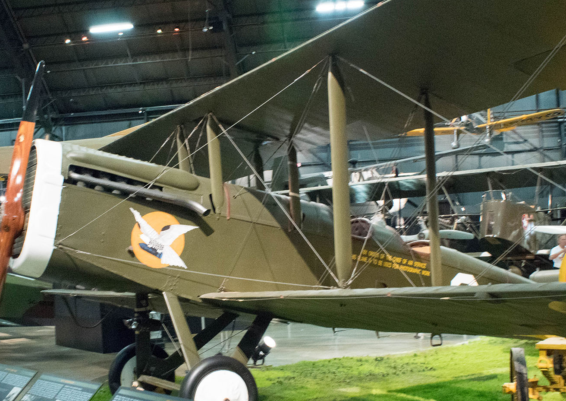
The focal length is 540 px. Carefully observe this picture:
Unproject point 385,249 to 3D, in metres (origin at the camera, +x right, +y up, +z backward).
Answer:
(1.05, -0.50, -5.48)

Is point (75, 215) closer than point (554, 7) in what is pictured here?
No

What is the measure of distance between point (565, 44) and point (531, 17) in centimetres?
74

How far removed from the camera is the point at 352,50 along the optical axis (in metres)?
3.97

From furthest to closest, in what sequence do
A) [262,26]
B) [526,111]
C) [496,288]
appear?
[262,26] → [526,111] → [496,288]

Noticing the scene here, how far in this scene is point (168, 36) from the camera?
677 inches

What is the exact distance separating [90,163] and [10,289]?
7.20 meters

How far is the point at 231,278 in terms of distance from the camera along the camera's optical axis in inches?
181

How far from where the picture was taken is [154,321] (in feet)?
16.3

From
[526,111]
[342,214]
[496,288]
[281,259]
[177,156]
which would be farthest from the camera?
[526,111]

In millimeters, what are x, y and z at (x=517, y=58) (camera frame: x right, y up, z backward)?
(1795, 1088, -4075)

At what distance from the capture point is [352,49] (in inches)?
156

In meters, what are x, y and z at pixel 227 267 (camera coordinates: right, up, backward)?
(-0.46, -0.56, -4.57)

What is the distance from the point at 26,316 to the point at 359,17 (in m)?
9.23

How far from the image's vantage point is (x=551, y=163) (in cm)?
1068

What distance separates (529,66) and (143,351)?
13.4 feet

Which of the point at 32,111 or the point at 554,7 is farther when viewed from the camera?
the point at 32,111

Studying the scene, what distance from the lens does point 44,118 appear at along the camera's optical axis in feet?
63.0

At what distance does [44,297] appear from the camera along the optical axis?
1021cm

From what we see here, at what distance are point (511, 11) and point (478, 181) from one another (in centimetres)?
890

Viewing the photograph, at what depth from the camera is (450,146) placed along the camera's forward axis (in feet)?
65.0

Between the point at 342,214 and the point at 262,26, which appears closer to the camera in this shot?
the point at 342,214

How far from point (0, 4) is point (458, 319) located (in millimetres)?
17644
